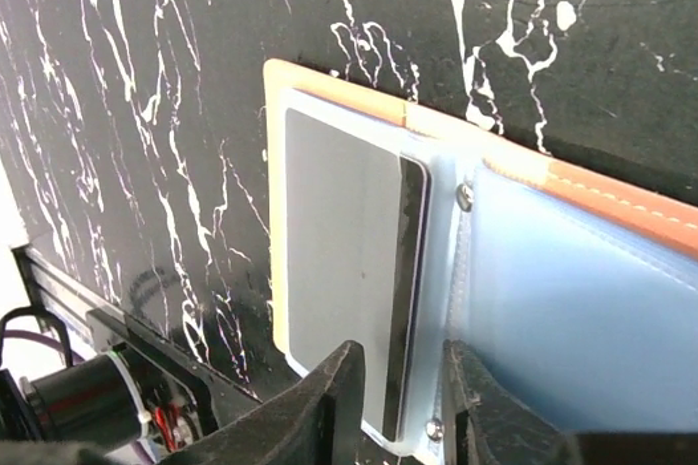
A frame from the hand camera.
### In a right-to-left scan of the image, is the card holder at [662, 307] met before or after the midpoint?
before

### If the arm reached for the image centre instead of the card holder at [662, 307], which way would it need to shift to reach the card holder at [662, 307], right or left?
right

